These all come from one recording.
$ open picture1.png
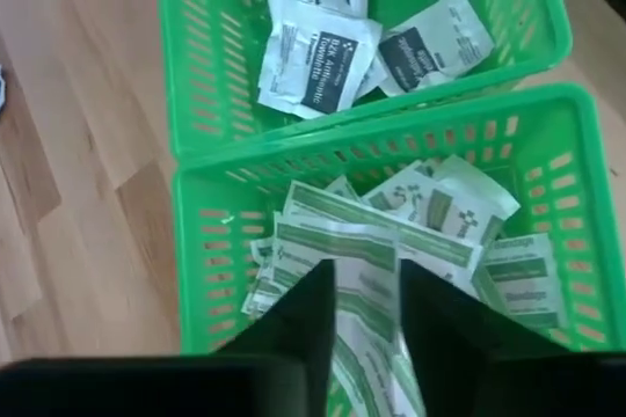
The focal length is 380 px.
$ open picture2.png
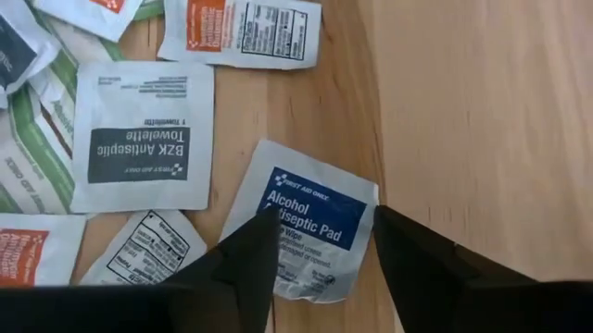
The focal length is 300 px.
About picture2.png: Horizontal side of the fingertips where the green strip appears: left
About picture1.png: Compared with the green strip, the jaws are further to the left in the image.
